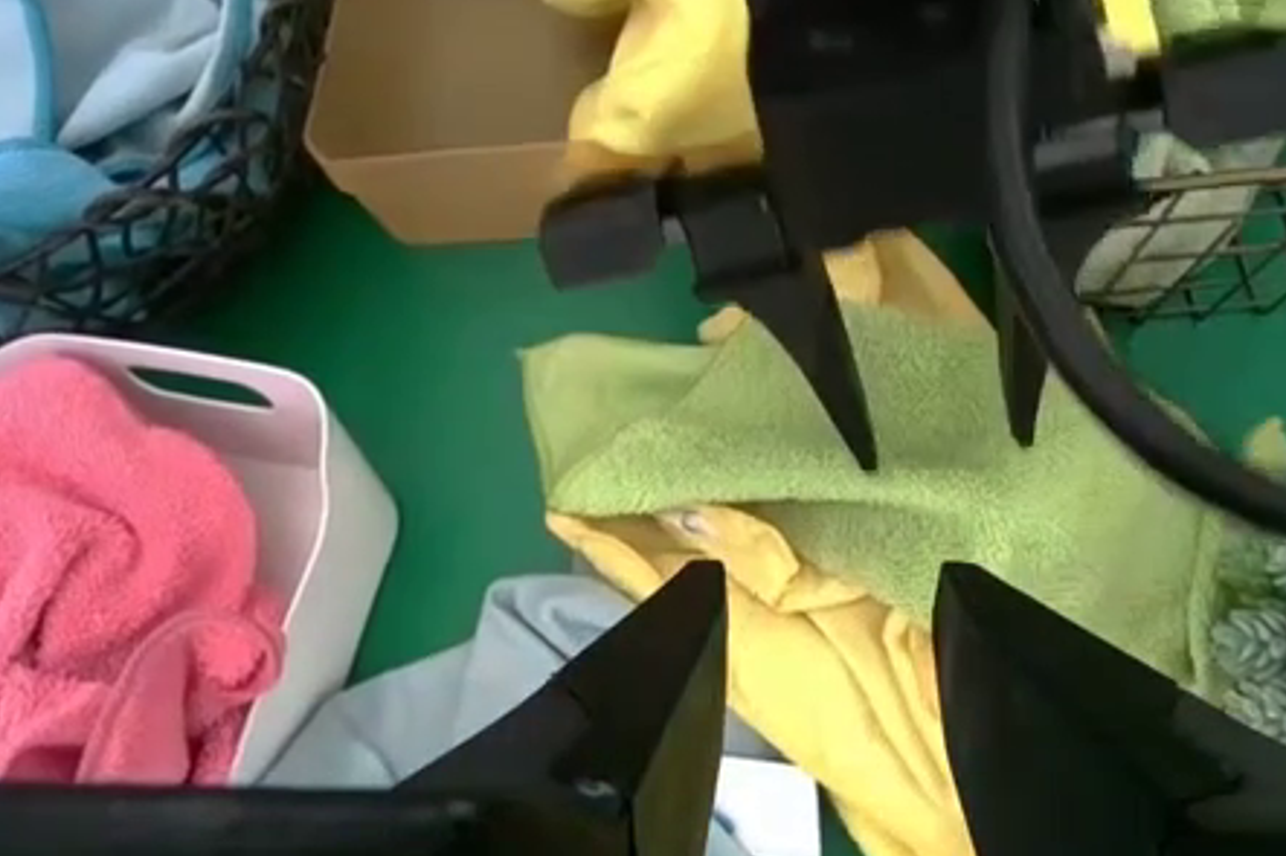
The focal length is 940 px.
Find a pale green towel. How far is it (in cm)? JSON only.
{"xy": [680, 425], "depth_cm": 32.1}
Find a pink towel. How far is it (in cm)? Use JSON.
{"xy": [27, 575], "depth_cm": 28.4}
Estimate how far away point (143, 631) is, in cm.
29.9
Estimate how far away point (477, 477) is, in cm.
38.4
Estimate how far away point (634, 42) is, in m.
0.372
